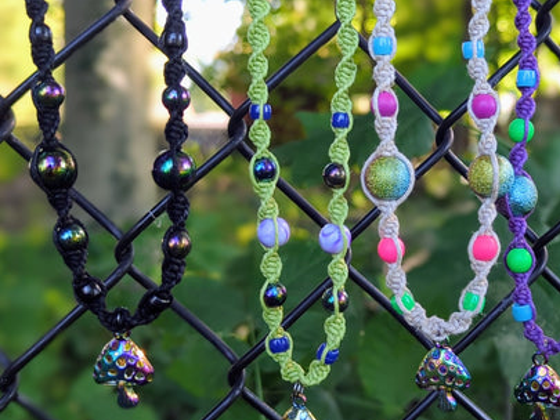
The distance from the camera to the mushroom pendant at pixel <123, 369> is 40 centimeters.
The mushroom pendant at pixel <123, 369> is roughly 2 centimeters across.
